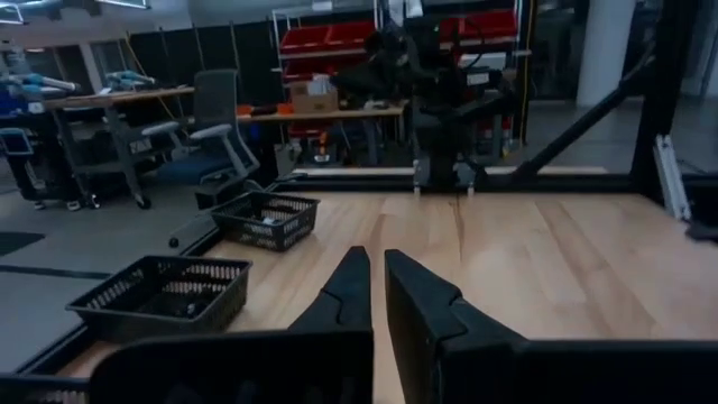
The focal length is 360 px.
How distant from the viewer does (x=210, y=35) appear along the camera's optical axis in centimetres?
424.6

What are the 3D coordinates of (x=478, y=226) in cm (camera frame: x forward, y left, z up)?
(59.3, -19.1, -3.4)

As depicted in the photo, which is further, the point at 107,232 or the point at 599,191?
the point at 107,232

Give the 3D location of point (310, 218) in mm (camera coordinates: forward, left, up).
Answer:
(591, 83, -21)

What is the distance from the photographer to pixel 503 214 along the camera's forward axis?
624 mm

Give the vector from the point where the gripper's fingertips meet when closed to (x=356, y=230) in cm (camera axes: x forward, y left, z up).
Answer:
(49.8, 1.9, -2.3)

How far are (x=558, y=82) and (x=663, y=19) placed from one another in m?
4.494

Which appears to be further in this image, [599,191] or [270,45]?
[270,45]

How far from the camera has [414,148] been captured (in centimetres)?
75.9

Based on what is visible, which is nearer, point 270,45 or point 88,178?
point 88,178

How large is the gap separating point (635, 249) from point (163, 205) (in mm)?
3610

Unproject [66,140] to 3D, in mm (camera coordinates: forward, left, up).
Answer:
(3276, 2687, 588)

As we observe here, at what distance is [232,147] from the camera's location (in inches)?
94.72

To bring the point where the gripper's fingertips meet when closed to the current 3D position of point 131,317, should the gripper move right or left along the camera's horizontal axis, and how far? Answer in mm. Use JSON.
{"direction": "left", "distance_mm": 225}

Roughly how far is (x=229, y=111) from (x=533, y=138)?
3121 millimetres

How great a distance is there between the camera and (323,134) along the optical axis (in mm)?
2841

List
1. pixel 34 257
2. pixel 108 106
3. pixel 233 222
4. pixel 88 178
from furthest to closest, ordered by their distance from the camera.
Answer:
pixel 88 178 → pixel 108 106 → pixel 34 257 → pixel 233 222

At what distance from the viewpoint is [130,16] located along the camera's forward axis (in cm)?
417.1

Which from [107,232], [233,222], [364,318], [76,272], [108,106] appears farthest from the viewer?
[108,106]

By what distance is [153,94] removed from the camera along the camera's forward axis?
342.4 centimetres

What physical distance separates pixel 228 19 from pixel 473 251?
15.546 feet

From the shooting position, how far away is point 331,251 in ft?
1.790

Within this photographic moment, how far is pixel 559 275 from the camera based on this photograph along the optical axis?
0.443 meters

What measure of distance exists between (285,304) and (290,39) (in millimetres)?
4158

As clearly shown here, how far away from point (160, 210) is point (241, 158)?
1299 mm

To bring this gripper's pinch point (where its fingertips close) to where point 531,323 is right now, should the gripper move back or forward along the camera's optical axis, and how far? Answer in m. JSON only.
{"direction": "forward", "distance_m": 0.259}

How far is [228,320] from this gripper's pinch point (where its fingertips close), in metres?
0.341
